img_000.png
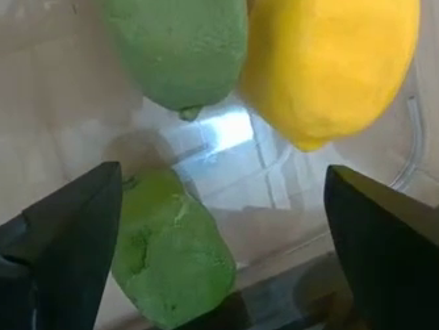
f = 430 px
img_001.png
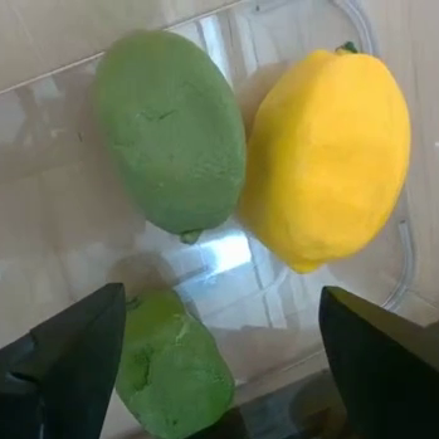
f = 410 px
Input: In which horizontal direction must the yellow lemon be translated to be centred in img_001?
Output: left
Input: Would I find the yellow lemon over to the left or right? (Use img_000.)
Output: right
